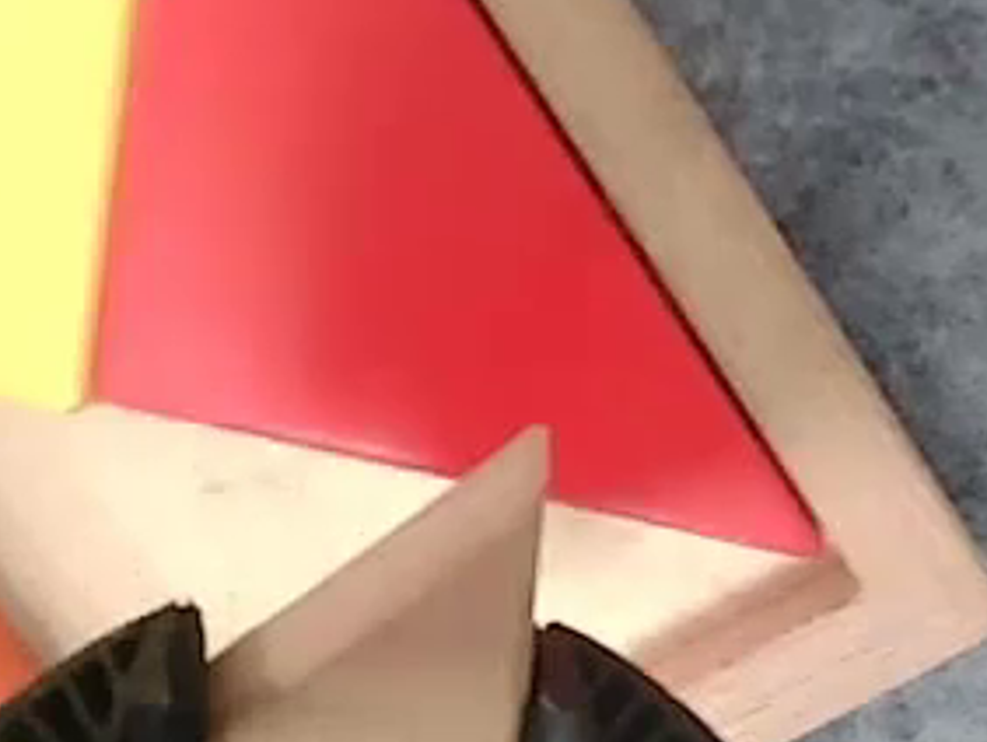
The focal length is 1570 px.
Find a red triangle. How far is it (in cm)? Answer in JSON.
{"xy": [369, 257], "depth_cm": 14.0}
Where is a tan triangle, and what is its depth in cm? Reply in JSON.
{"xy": [369, 705], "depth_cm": 11.1}
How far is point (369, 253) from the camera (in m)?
0.14
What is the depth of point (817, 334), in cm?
13.4
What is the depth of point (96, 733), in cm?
11.1
